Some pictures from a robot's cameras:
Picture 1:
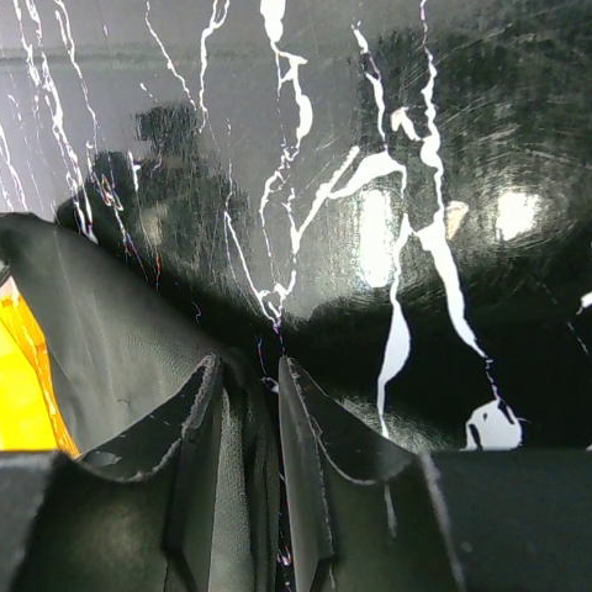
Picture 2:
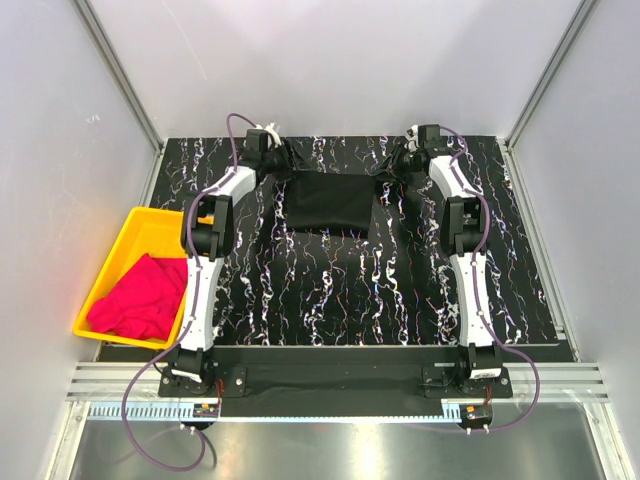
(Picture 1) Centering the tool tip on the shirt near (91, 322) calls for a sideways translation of 8.2 cm left.
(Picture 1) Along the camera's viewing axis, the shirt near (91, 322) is 24.9 cm out.
